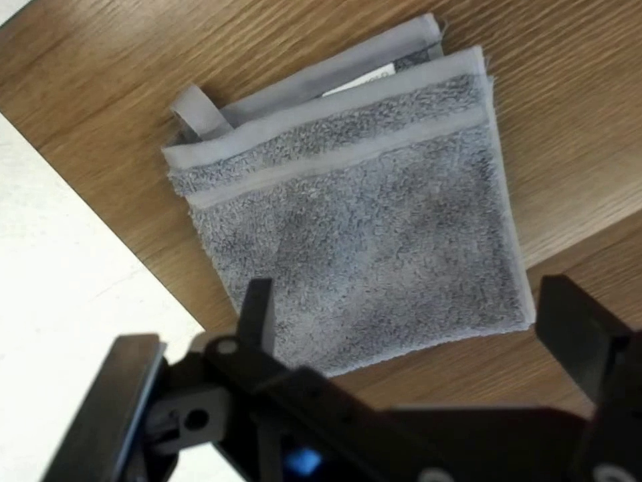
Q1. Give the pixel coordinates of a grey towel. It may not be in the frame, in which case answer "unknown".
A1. [352, 227]

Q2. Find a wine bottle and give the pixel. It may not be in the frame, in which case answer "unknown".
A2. unknown

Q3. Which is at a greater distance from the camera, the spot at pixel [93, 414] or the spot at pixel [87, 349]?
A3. the spot at pixel [87, 349]

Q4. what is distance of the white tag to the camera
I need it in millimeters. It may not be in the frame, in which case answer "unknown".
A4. 256 millimeters

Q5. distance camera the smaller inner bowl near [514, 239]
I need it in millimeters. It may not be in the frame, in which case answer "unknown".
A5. unknown

